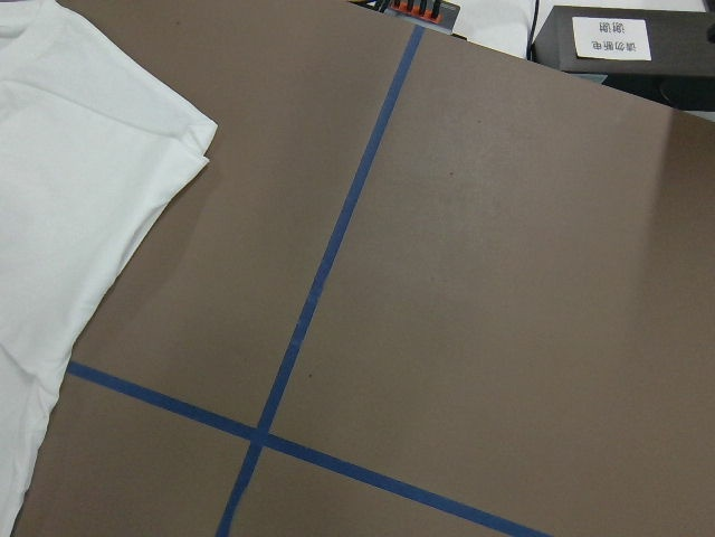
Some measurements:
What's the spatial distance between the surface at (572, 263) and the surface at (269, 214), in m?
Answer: Best guess: 0.265 metres.
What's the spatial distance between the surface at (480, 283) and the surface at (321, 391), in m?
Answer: Best guess: 0.161 metres.
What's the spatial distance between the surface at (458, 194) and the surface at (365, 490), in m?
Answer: Best guess: 0.257 metres.
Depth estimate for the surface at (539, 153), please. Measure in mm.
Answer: 469 millimetres, roughly.
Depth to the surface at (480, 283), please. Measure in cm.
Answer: Somewhere near 43.9 centimetres.
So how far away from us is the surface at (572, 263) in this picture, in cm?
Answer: 44.7 centimetres or so.
